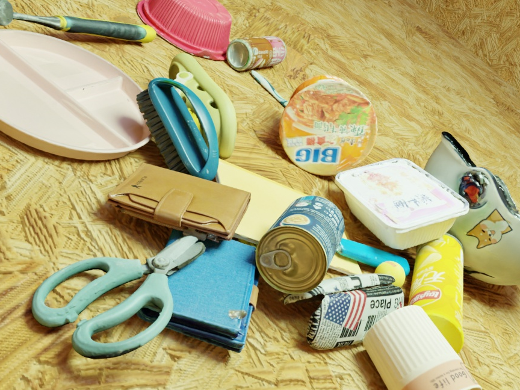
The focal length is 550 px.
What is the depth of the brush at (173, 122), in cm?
67.0
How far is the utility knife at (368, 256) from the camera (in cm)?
75.1
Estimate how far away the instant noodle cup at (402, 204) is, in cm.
81.6
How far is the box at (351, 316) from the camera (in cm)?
62.5
